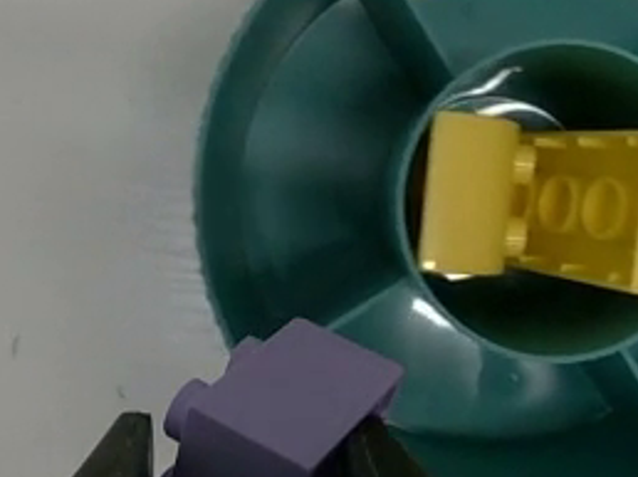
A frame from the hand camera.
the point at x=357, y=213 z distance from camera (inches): 11
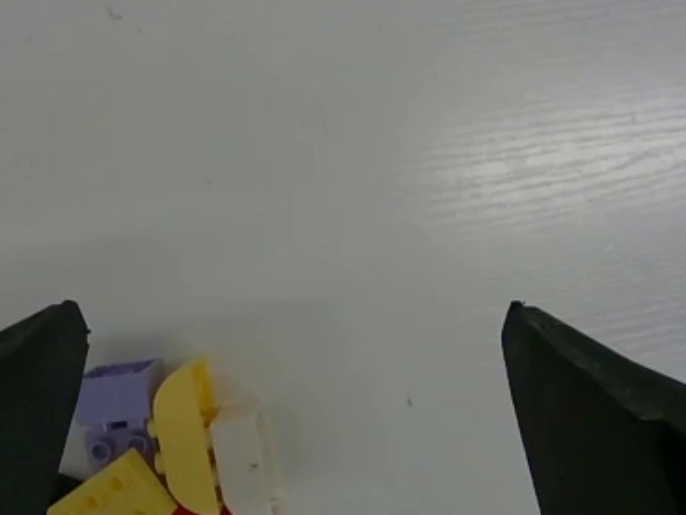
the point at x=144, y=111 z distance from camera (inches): 13
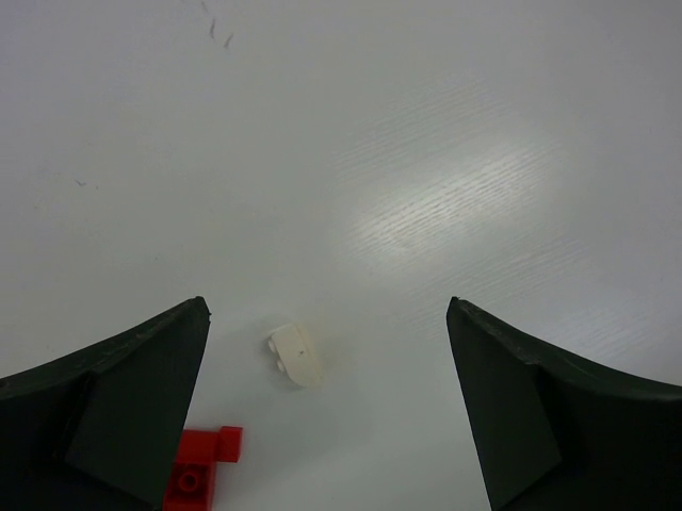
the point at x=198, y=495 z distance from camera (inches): 12
